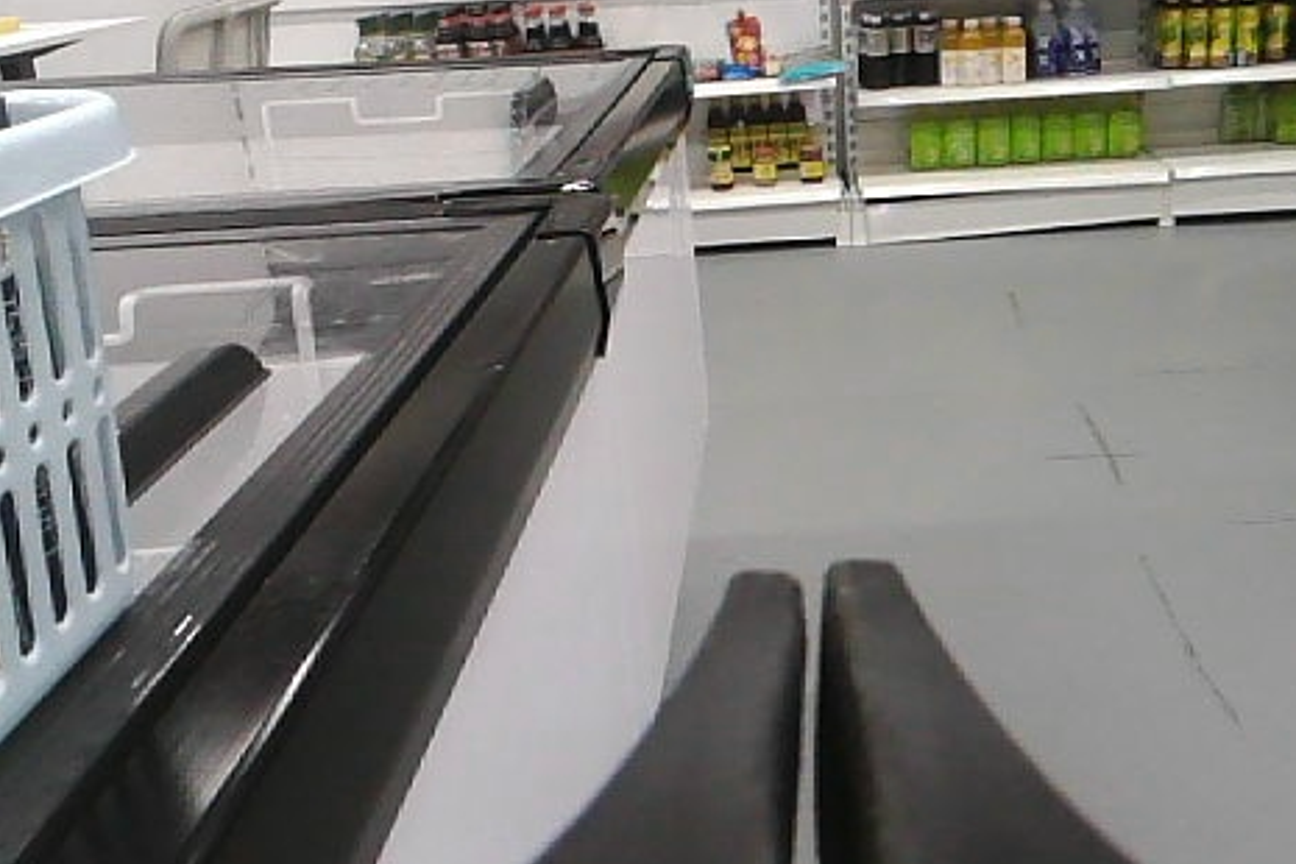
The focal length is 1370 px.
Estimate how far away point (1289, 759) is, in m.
1.653
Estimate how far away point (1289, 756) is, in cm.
165.9
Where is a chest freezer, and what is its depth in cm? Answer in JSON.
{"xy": [369, 399], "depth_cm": 57.8}
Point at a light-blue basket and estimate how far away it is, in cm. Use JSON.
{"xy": [20, 416], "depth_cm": 35.0}
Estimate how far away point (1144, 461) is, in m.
2.484
